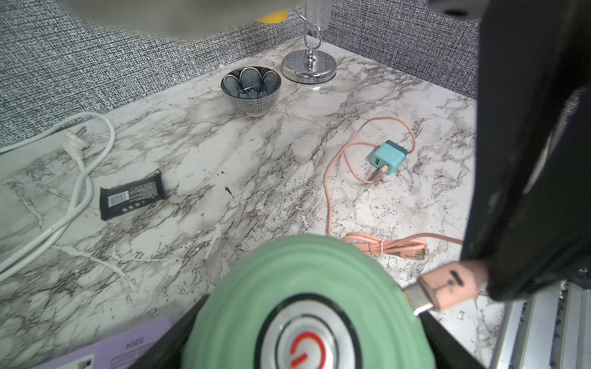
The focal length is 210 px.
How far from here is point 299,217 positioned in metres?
0.286

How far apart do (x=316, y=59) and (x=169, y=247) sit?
512 millimetres

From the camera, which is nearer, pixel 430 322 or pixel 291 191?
pixel 430 322

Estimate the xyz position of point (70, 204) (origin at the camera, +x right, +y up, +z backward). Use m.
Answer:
(-0.312, -0.021, -0.277)

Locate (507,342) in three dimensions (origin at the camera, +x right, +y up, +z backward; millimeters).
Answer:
(209, -147, -209)

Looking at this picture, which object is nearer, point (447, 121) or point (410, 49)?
point (447, 121)

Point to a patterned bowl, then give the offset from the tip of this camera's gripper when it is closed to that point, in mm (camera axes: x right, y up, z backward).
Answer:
(250, 85), offset (-107, 252, -335)

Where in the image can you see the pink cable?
(393, 247)

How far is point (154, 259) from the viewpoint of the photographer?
0.816 feet

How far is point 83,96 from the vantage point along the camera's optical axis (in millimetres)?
410

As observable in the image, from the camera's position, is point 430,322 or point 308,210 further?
point 308,210

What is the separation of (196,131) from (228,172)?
0.123 metres

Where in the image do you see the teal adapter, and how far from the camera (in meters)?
[388,158], 0.324 meters

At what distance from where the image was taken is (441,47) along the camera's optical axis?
525 millimetres

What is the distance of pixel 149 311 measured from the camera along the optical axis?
0.217 meters

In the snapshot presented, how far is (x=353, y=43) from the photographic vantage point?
2.215ft

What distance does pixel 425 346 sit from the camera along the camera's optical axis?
2.51 inches

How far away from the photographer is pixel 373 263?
0.070 m

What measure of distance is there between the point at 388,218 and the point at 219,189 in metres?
0.250

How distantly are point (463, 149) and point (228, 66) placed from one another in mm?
566
